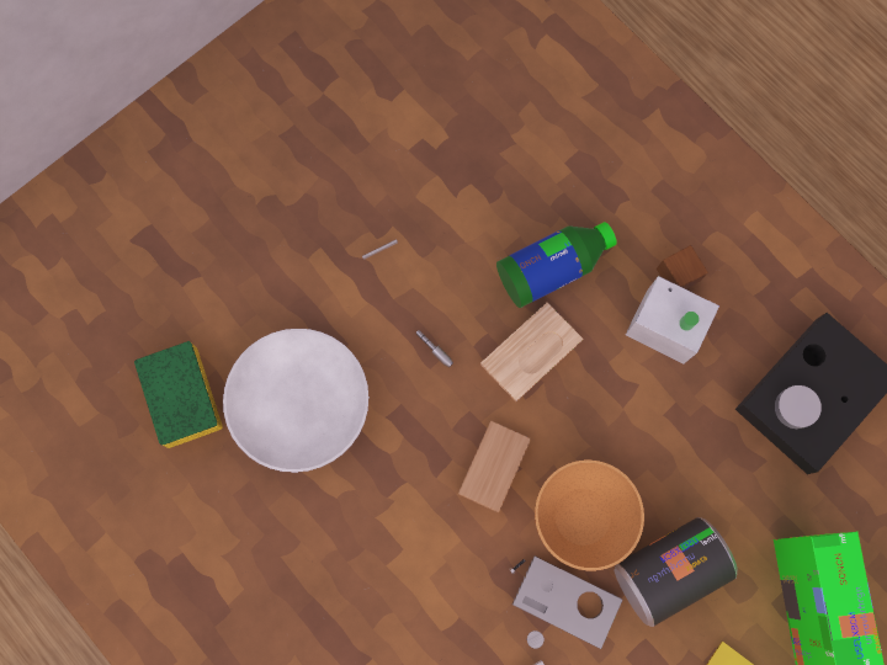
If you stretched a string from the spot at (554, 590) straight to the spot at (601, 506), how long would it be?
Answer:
10.6 centimeters
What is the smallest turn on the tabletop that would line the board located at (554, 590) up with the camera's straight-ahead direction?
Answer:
66°
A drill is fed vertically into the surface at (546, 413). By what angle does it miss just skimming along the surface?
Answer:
90°
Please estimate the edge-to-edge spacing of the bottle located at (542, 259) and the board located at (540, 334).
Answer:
1.0 centimeters
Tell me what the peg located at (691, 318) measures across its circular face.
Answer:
1.6 centimeters
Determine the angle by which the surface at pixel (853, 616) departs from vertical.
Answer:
90°
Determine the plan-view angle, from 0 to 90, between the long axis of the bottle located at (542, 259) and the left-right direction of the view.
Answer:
28°
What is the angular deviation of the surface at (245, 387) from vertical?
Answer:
49°
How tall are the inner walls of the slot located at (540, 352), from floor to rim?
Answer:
0.5 centimeters
